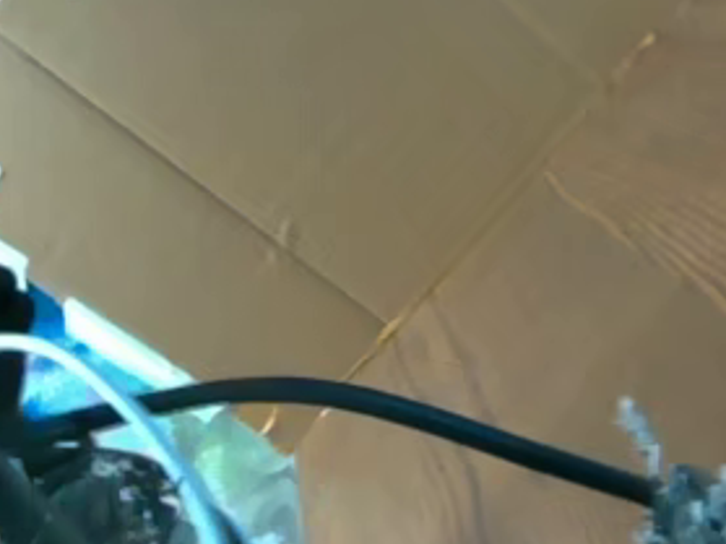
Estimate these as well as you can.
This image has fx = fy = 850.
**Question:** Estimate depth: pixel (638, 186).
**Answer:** approx. 787 millimeters

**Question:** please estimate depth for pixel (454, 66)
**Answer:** approx. 955 millimeters

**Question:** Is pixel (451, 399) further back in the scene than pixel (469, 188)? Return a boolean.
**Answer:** false

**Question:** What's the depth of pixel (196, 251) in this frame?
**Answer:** approx. 997 millimeters

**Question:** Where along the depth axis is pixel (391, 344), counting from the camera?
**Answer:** approx. 1031 millimeters

